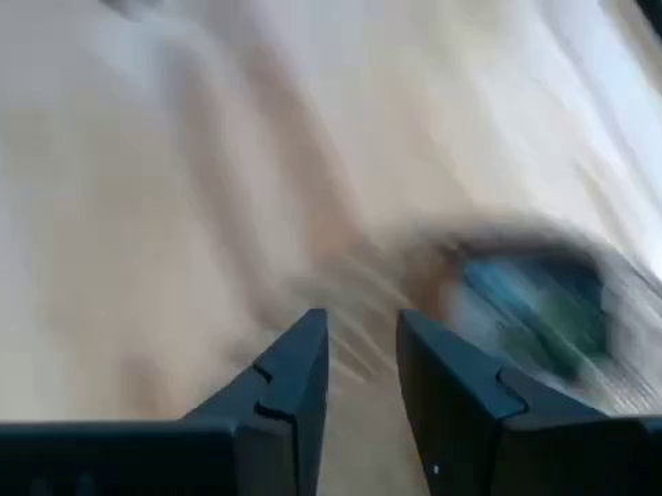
1. Depth estimate for the spot at pixel (101, 199), please.
A. 0.266 m B. 0.128 m
A
2. In this picture, how far from the camera is the spot at pixel (657, 252)?
A. 0.325 m B. 0.629 m
A
3. Estimate the distance that separates the spot at pixel (202, 357) and the spot at pixel (101, 199).
A. 0.113 m B. 0.239 m
A
4. Quick one: the spot at pixel (483, 460) or the spot at pixel (120, 143), which is farther out from the camera?
A. the spot at pixel (120, 143) B. the spot at pixel (483, 460)
A
5. Compute the norm of the vector from the spot at pixel (657, 252) to the spot at pixel (120, 143).
A. 0.189 m B. 0.377 m
B
6. How much distance separates the camera from the spot at pixel (202, 357)?
A. 1.039 m B. 0.252 m C. 0.512 m
B
7. Is it the spot at pixel (46, 47) or the spot at pixel (40, 320) that's farther from the camera?
A. the spot at pixel (46, 47) B. the spot at pixel (40, 320)
A
